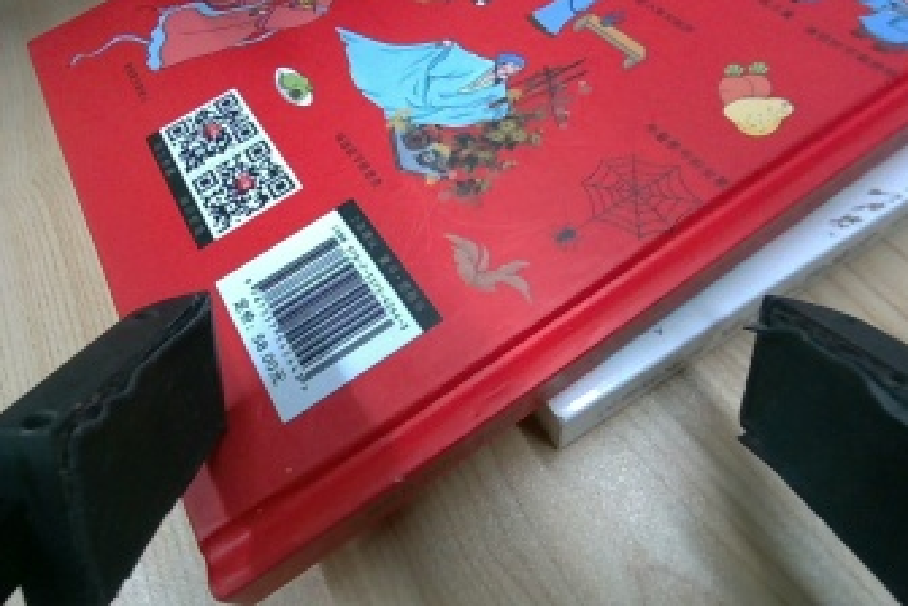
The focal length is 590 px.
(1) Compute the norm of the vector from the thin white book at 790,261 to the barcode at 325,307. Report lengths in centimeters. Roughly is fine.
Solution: 9cm
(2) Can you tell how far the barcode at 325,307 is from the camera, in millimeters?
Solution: 99mm
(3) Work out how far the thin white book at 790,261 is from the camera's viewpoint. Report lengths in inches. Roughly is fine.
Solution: 5in
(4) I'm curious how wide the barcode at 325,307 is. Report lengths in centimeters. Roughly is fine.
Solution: 3cm
